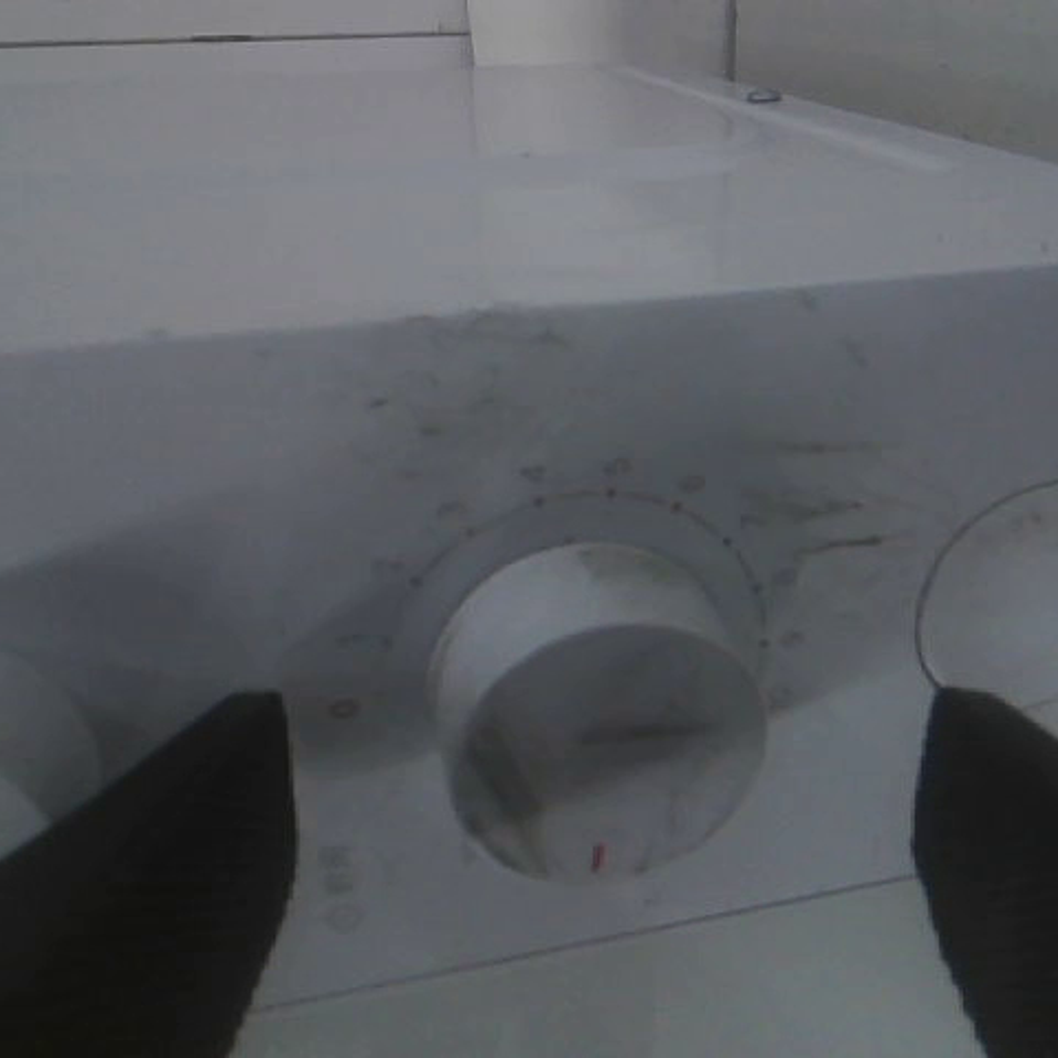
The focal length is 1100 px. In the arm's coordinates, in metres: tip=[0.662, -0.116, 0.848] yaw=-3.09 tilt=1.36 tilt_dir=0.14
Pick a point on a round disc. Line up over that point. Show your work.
Round disc: pixel (1039, 576)
Where the gripper would land: (601, 773)
Gap right in the picture: about -0.017 m, ignoring height (the point only appears right of the landing spot because of the viewpoint)
Gap up in the picture: about 0.008 m
Picture right, in the arm's axes = (cos(yaw), sin(yaw)) = (cos(-3.09), sin(-3.09)) = (-0.999, -0.052)
Picture up, in the arm's axes = (-sin(yaw), cos(yaw)) = (0.052, -0.999)
Move = gap right * picture right + gap up * picture up = -0.017 * (-0.999, -0.052) + 0.008 * (0.052, -0.999) = (0.017, -0.007) m
Goal = tip + move = (0.662, -0.116) + (0.017, -0.007) = (0.679, -0.123) m
Distance to move = sqrt(0.017^2 + (-0.007)^2) = 0.018 m
Lined up to begin with (within 0.02 m)? 0.018 < 0.02, so yes
